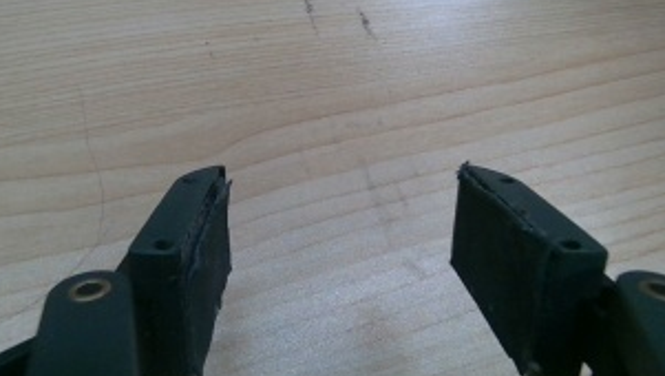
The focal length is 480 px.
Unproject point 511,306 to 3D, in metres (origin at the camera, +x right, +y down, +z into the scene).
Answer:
(0.030, 0.020, 0.084)

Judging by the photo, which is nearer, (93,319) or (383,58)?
(93,319)

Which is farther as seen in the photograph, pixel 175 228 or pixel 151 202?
pixel 151 202

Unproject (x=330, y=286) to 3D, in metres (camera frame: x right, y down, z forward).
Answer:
(-0.001, 0.028, 0.138)

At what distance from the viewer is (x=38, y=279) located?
128 mm

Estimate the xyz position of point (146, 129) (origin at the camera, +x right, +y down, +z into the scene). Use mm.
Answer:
(-63, -20, 157)

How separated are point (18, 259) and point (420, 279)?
0.380 ft

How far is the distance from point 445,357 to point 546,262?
0.068 metres

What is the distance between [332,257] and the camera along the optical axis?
143mm

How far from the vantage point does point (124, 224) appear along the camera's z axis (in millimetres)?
139

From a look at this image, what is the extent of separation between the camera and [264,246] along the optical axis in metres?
0.142

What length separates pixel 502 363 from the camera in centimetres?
13.4

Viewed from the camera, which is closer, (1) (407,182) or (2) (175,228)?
(2) (175,228)

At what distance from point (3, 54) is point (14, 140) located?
0.041m

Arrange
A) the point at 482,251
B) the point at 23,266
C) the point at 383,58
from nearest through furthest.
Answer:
the point at 482,251, the point at 23,266, the point at 383,58

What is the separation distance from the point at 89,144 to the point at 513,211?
0.428 ft

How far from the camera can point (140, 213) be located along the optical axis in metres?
0.142

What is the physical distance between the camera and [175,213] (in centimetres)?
8.1

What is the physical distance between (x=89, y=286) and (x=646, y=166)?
178 mm

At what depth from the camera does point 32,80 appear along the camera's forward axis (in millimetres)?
160

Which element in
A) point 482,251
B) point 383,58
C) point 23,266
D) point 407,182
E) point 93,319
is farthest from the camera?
point 383,58

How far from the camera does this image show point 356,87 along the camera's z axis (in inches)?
6.93

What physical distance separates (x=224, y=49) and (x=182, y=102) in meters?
0.029
